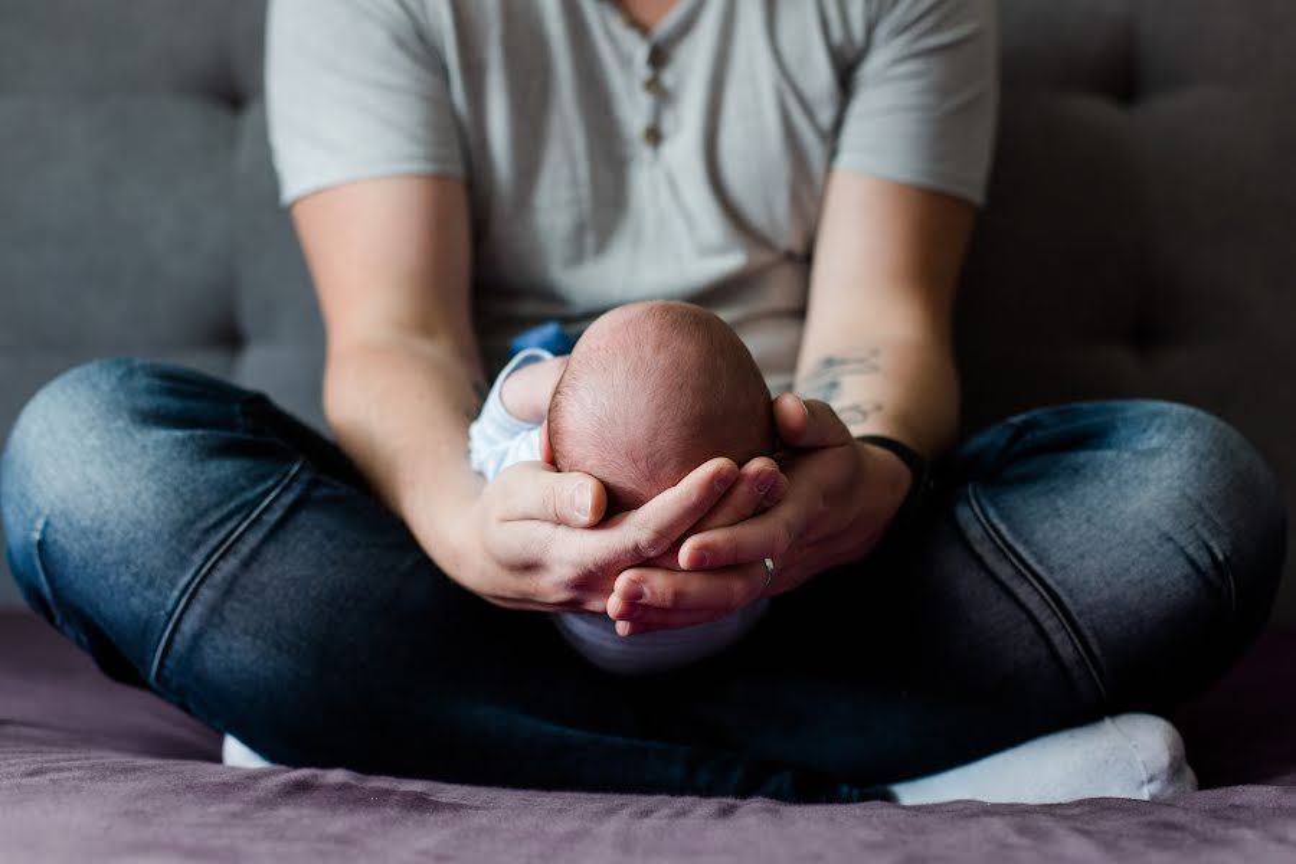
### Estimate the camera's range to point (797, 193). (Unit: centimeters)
around 149 centimetres

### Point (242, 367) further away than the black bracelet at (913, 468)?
yes

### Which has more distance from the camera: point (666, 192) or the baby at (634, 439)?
point (666, 192)

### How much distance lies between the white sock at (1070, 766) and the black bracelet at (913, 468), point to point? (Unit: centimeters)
around 19 centimetres

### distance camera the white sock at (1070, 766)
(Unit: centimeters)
around 117 centimetres

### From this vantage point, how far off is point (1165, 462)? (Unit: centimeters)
around 121 centimetres

